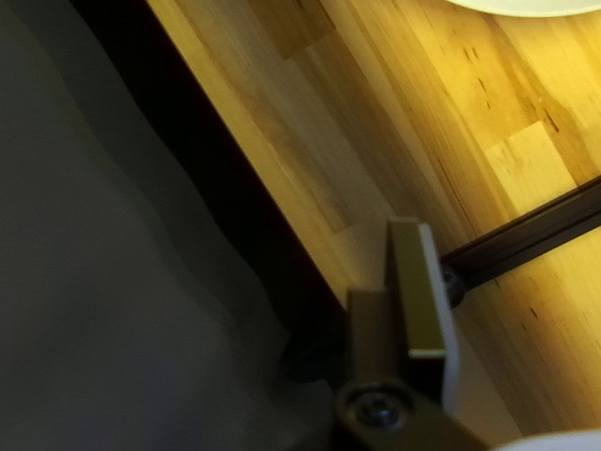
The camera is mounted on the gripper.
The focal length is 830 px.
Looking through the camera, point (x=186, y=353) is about 52.8 cm away.
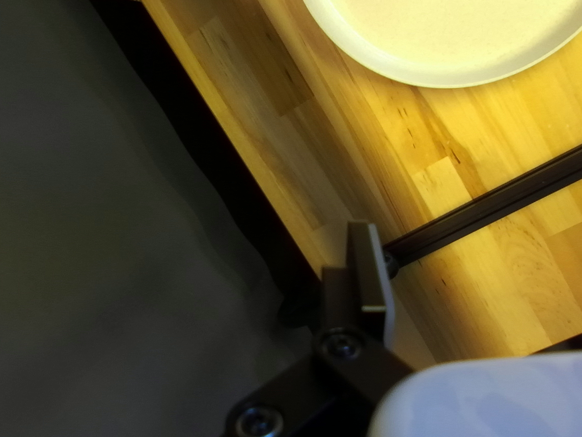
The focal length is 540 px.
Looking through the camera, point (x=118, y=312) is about 41.7 cm away.
